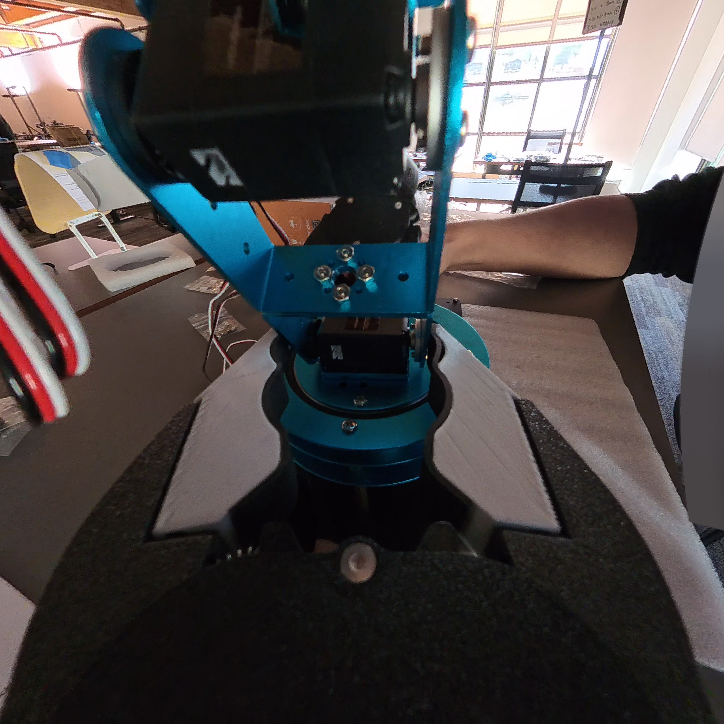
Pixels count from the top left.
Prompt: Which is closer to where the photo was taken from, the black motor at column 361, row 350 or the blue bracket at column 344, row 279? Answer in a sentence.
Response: The blue bracket is in front.

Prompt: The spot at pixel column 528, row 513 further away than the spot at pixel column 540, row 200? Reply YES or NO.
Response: NO

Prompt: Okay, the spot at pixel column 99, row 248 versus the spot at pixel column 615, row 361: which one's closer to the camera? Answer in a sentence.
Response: The spot at pixel column 615, row 361 is closest.

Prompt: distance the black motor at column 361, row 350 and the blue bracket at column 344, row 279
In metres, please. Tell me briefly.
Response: About 0.045 m apart.

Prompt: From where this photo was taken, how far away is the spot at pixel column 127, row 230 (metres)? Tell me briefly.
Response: 3.610 m from the camera.

